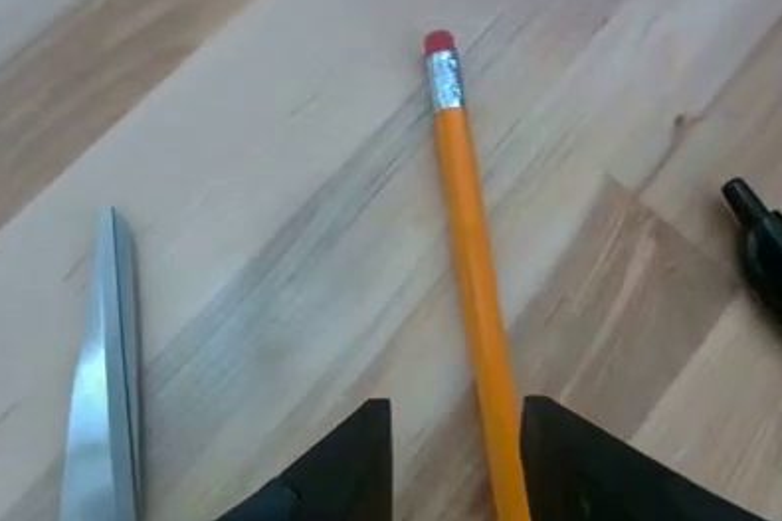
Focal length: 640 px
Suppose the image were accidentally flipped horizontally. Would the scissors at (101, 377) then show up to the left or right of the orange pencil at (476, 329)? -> right
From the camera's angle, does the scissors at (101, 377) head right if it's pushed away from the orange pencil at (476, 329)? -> no
